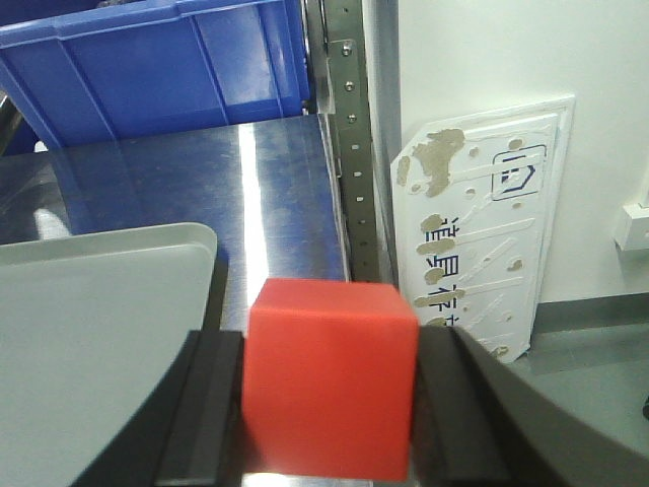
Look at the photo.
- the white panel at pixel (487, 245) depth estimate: 993 millimetres
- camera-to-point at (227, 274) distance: 391 millimetres
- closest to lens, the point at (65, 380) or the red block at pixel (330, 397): The red block at pixel (330, 397)
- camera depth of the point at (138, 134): 611 millimetres
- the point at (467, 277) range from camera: 1038 millimetres
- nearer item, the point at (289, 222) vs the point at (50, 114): The point at (289, 222)
